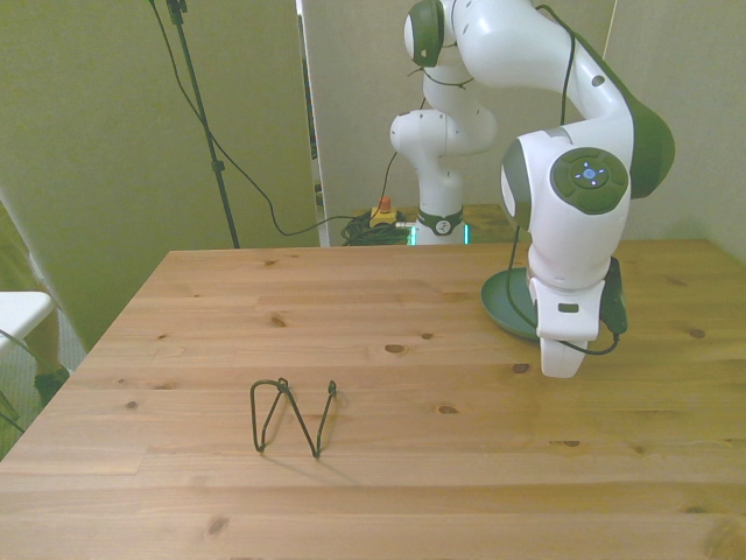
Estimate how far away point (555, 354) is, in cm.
52.4
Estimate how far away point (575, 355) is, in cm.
51.9
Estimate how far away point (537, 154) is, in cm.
47.6
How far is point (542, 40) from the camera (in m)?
0.571
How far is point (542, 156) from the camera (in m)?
0.467
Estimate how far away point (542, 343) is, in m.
0.528
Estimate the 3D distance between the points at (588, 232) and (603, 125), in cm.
14.5
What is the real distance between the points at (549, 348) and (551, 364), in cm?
2.8
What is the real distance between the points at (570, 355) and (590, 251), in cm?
13.8
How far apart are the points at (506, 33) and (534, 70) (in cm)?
6.0
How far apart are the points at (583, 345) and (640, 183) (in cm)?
18.5
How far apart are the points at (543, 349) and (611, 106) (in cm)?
28.8
